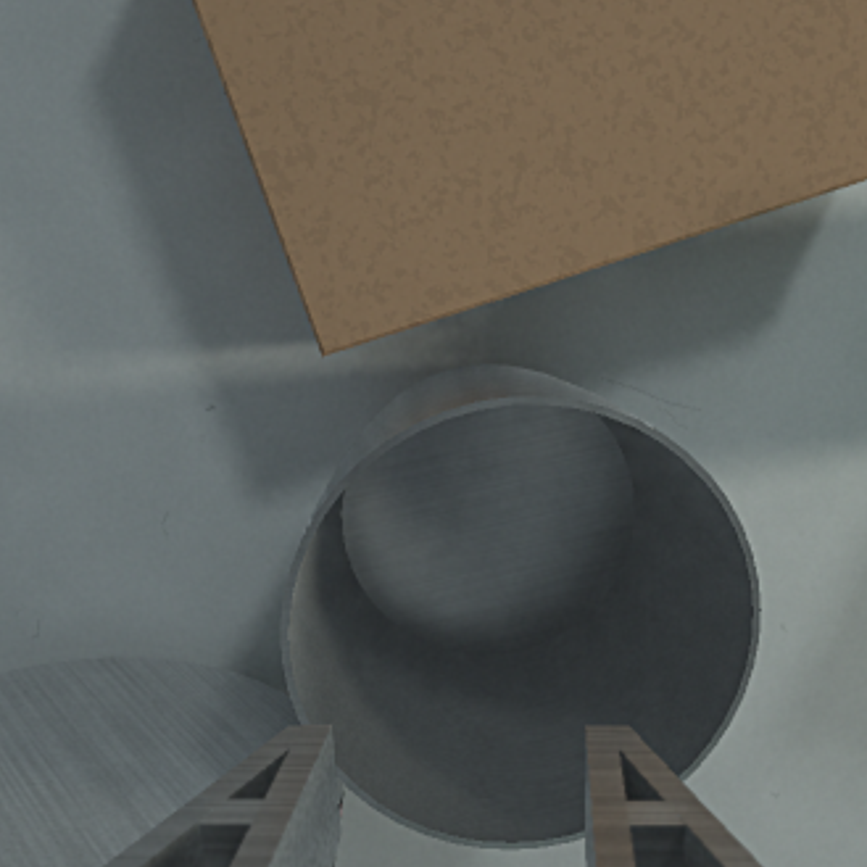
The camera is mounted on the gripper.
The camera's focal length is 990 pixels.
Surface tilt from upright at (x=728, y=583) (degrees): 2 degrees
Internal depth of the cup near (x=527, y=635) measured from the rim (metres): 0.07 metres
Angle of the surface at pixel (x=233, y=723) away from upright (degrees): 0 degrees
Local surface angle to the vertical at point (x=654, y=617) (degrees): 4 degrees
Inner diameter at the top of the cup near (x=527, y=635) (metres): 0.07 metres
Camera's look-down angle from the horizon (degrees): 79 degrees
